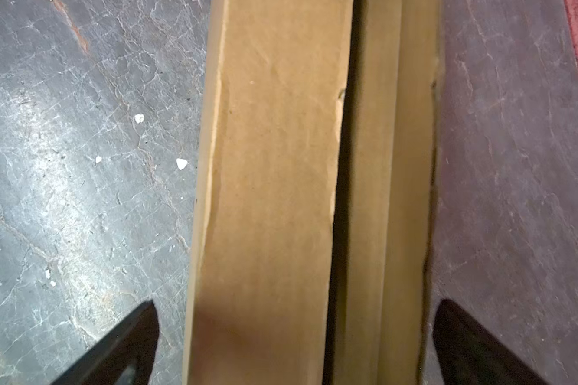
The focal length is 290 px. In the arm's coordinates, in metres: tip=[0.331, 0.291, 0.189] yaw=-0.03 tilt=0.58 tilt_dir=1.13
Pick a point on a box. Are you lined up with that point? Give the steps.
Box: pixel (277, 170)
Where the gripper would land: (283, 303)
Offset right in the image ≈ -0.003 m
Offset up in the image ≈ 0.047 m
Image right, in the arm's axes = (cos(yaw), sin(yaw)) = (cos(-0.03), sin(-0.03)) = (1.000, -0.030)
Image up, in the arm's axes = (-sin(yaw), cos(yaw)) = (0.030, 1.000)
Move = offset right × image right + offset up × image up = -0.003 × (1.000, -0.030) + 0.047 × (0.030, 1.000) = (-0.002, 0.047) m
Goal = tip + move = (0.331, 0.291) + (-0.002, 0.047) = (0.329, 0.338) m
Distance to move = √((-0.002)² + 0.047²) = 0.047 m
Lined up (within 0.02 m)? 0.047 ≥ 0.02, so no
